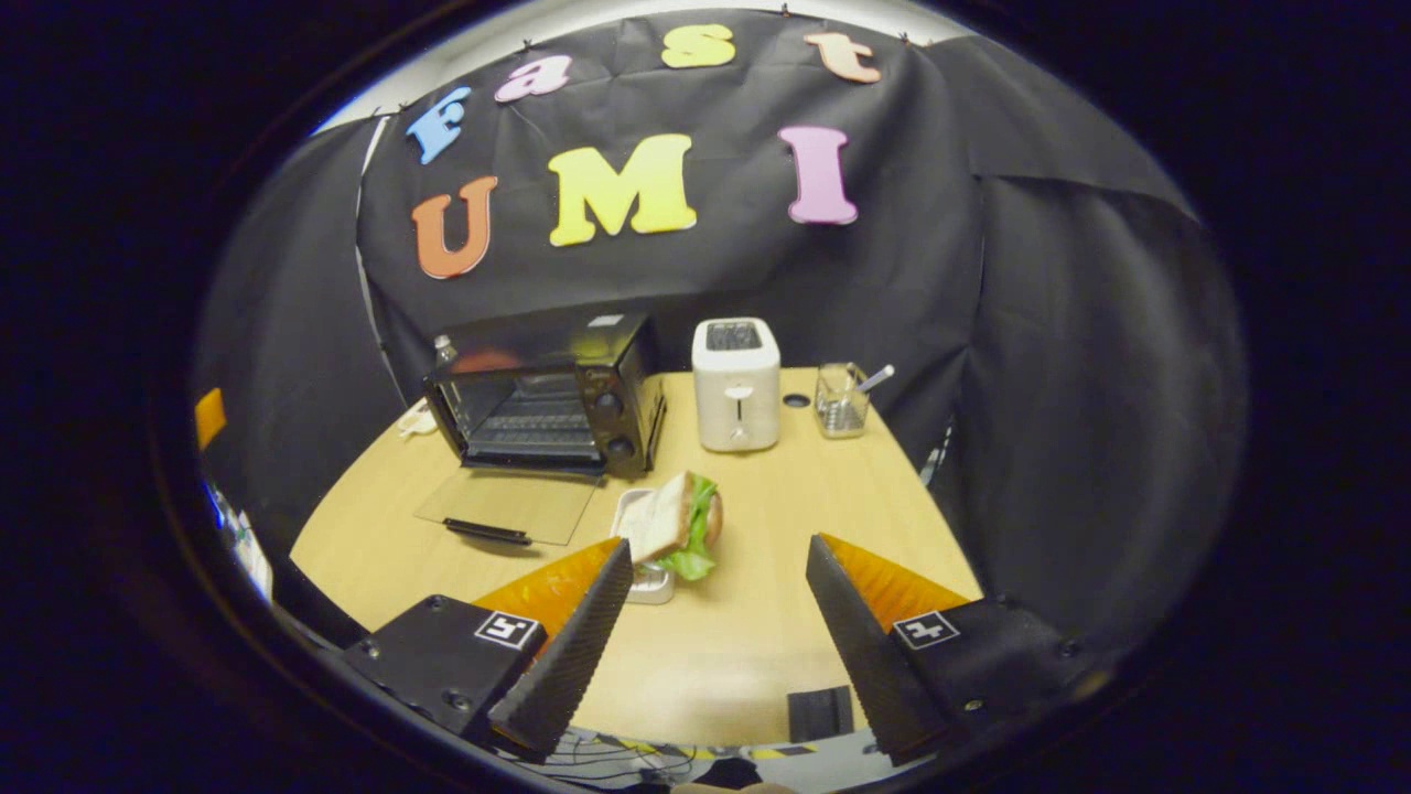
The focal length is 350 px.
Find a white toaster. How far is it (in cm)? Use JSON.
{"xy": [732, 349], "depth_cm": 48.5}
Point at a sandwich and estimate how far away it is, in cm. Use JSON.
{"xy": [674, 519], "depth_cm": 27.0}
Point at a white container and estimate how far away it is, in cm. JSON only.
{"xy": [654, 582], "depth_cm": 29.6}
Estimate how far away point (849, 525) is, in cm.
37.5
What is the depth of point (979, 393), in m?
0.702
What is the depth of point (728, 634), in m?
0.263
